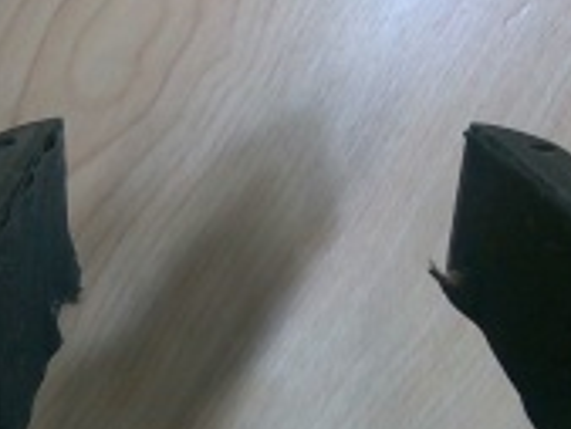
Report the depth difference of the surface at [525, 38] with respect to the surface at [8, 92]. Answer in centimeters. 2.8 cm
camera to the surface at [447, 315] distance pls
Answer in centimeters. 14.3 cm
distance camera the surface at [106, 339]
Answer in centimeters. 12.4 cm
Less than 10 cm from the camera: is that where the surface at [417, 265] is? (yes/no) No
How far apart are the surface at [106, 339] and the surface at [103, 190] in real space, point to point (centimeters)? 2.5 cm
Depth reading at the surface at [282, 295] (centimeters)? 13.3 cm
